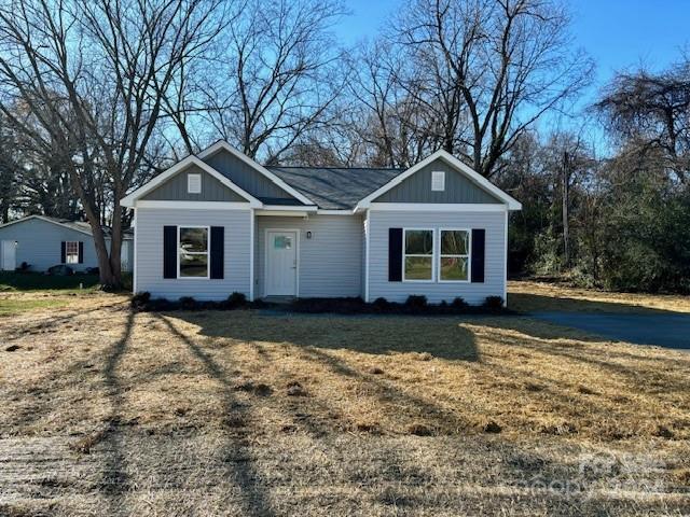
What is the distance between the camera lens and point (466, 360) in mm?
7508

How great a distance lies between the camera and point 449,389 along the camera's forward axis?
5852mm

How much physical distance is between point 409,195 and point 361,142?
2068cm

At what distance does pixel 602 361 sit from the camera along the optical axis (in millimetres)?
7578

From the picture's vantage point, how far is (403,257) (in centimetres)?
1400

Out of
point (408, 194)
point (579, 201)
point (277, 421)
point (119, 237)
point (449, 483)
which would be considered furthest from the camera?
point (579, 201)

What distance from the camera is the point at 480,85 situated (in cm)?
2806

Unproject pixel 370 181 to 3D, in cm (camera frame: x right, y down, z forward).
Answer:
(85, -260, 1756)

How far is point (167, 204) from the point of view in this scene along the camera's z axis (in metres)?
13.7

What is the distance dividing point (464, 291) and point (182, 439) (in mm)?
10822

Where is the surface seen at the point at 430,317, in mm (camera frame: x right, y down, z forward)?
(2064, 1415, 12555)

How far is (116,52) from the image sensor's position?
64.5 ft

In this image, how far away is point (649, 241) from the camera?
19.3 meters

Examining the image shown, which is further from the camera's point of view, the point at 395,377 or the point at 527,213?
the point at 527,213

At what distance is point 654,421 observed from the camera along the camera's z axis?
4797 millimetres

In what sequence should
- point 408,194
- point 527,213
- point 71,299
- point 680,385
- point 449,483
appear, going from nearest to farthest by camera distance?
point 449,483 < point 680,385 < point 408,194 < point 71,299 < point 527,213

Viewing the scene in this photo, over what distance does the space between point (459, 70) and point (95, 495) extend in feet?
92.5

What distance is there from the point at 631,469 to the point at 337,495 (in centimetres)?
215

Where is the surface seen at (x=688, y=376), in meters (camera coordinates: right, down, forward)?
(4.39, 1.51, 6.67)

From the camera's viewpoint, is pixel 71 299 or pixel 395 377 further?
pixel 71 299

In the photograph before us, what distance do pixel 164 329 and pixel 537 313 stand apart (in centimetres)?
911

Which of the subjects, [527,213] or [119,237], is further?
[527,213]

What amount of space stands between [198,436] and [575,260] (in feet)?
75.5
